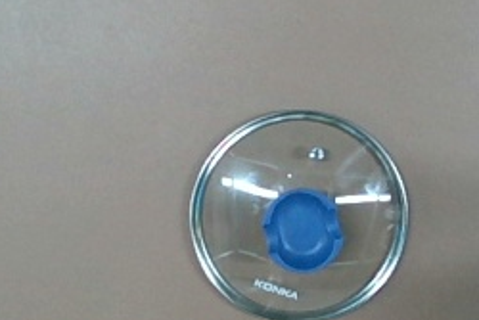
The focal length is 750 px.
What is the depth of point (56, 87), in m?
0.58
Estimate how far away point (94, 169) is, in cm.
58.9
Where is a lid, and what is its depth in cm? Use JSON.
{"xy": [297, 204], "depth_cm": 53.8}
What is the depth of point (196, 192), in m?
0.59
